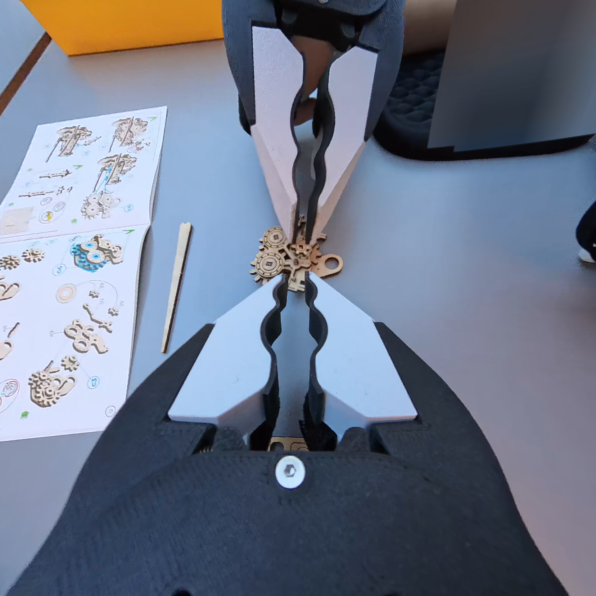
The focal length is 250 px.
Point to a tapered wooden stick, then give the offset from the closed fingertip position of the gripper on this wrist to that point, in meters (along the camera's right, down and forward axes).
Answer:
(175, 290), offset (-0.088, 0.009, 0.028)

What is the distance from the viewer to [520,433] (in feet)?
0.445

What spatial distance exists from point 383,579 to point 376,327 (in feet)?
0.214

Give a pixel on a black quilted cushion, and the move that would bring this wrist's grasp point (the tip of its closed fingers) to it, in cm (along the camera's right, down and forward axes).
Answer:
(409, 129), offset (9.2, -12.3, 5.0)

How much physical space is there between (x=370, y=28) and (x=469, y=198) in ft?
0.435

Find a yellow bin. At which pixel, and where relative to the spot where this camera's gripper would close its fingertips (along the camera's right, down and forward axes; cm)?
(129, 25), offset (-19.6, -30.3, 13.9)

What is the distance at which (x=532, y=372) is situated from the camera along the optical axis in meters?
0.146

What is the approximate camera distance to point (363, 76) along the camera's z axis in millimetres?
132

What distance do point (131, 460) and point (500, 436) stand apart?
0.172 metres

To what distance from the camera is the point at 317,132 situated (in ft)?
0.549

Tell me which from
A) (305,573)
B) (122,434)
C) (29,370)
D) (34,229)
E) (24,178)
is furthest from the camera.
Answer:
(24,178)

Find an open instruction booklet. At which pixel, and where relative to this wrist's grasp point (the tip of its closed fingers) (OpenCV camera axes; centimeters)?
(74, 258), offset (-17.2, -1.6, 4.0)

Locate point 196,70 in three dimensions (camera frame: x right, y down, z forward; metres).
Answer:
(-0.116, -0.260, 0.287)

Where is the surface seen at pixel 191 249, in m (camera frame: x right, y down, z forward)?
(-0.084, -0.038, 0.196)

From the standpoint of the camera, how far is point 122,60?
30.6 centimetres

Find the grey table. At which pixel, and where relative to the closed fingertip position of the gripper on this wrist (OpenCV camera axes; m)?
[451, 290], offset (0.104, 0.009, 0.016)

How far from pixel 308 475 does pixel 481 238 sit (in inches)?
7.92

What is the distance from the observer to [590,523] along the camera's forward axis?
12.0cm

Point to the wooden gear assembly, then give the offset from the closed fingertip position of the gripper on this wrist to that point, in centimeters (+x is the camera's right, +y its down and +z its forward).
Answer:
(280,261), offset (-1.1, -1.1, 1.9)

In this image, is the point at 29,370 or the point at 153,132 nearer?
the point at 29,370

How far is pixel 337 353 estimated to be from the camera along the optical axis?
82 millimetres

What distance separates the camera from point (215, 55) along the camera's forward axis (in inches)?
11.61

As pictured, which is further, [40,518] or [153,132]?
[153,132]
